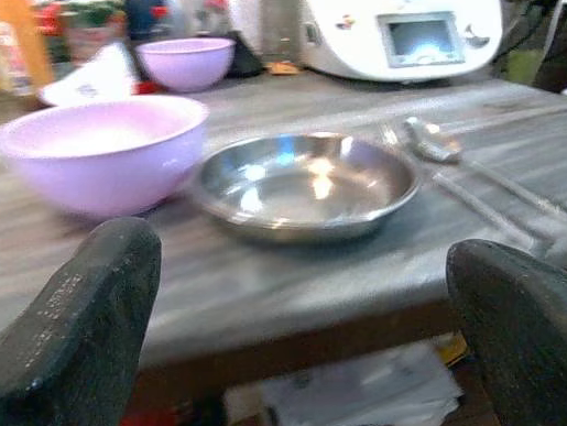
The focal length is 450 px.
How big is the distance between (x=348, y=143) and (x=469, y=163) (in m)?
0.119

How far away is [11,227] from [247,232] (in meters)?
0.186

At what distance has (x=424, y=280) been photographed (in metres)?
0.264

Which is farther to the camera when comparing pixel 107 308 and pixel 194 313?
pixel 194 313

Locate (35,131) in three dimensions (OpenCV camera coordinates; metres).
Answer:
(-0.194, -0.064, 0.347)

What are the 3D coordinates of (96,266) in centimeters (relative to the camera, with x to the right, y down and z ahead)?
(-3.1, 0.9, 7.4)

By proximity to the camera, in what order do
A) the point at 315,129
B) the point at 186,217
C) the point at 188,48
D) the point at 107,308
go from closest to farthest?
the point at 107,308 → the point at 186,217 → the point at 315,129 → the point at 188,48

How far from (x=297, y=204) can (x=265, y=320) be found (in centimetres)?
11.6

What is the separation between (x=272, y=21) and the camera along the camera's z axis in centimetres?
81.7

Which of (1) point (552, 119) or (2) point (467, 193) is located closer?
(2) point (467, 193)

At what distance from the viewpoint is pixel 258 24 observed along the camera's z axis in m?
0.793

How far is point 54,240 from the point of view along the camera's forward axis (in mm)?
308

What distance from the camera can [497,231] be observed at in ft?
0.990

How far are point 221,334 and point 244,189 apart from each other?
136 millimetres

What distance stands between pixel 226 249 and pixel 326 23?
455 millimetres

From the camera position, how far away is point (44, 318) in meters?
0.062

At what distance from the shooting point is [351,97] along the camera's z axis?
2.054ft

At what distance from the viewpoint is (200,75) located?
2.180 feet

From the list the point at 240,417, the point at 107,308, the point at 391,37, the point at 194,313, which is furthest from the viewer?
the point at 240,417

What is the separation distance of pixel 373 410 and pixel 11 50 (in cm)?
74.5

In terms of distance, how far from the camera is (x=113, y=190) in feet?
0.972

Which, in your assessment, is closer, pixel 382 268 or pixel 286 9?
pixel 382 268

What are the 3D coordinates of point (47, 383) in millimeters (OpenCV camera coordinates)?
(-29, 21, 55)
